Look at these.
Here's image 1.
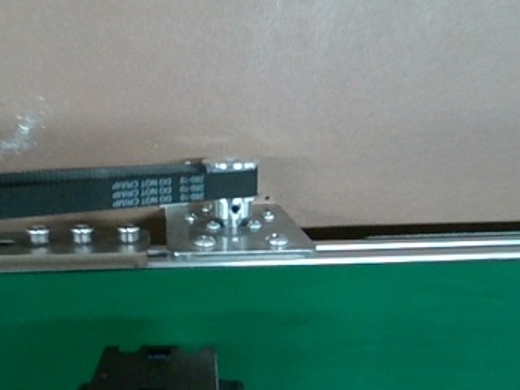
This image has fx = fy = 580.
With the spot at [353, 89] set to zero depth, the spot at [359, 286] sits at -6 cm.
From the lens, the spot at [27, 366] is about 18 cm away.
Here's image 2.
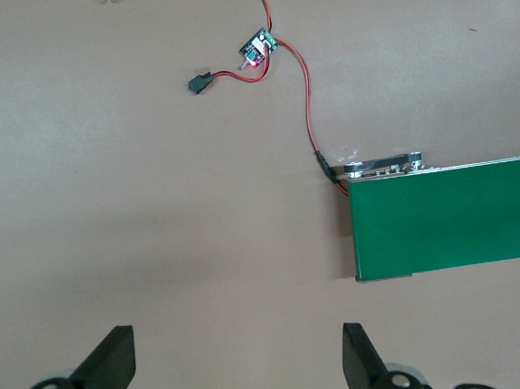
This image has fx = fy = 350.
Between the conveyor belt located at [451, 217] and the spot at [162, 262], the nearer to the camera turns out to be the conveyor belt located at [451, 217].
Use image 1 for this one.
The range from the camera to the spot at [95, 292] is 18 cm.
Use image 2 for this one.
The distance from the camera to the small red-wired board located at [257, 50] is 53 cm.
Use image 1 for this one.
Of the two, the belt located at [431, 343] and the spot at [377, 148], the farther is the spot at [377, 148].
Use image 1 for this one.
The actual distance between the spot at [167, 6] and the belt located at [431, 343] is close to 16 cm.
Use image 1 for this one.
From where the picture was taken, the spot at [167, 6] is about 23 cm away.
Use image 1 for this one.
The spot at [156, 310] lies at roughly 18 cm from the camera.
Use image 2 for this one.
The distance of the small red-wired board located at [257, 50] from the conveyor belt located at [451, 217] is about 37 cm.
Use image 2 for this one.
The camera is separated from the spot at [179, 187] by 57 cm.
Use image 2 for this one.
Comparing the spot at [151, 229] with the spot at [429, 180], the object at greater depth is the spot at [151, 229].
